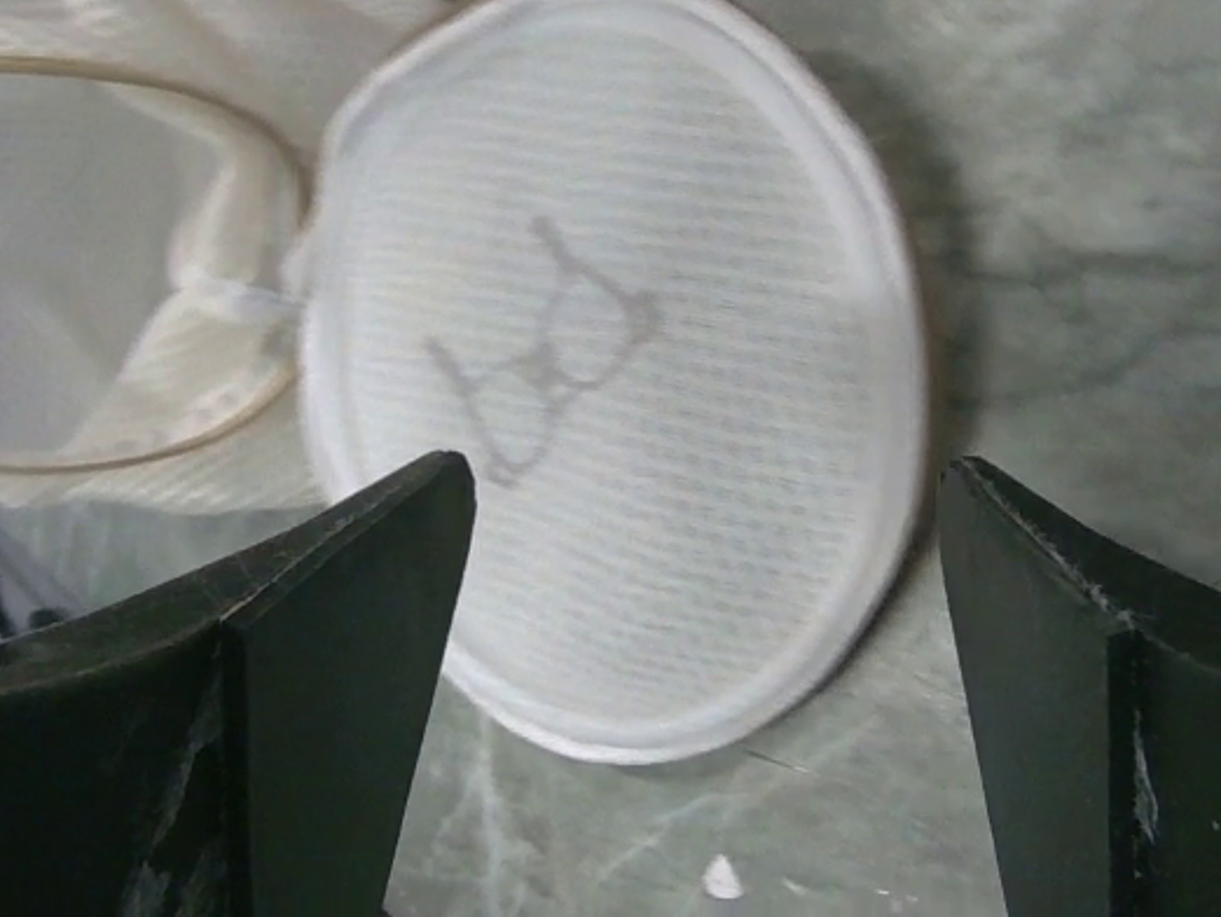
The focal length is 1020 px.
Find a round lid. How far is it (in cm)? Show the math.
Position in the image: (611, 314)
Edge pixels: (414, 43), (830, 671)
Size in the image = sqrt((830 - 414)**2 + (671 - 43)**2) = 753 px
Real size ~ 15.8 cm
Depth = focal length * real size / size in the image = 1020 * 15.8 / 753 = 21.4 cm
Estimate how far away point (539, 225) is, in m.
0.213
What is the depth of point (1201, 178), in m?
0.146
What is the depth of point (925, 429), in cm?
17.1
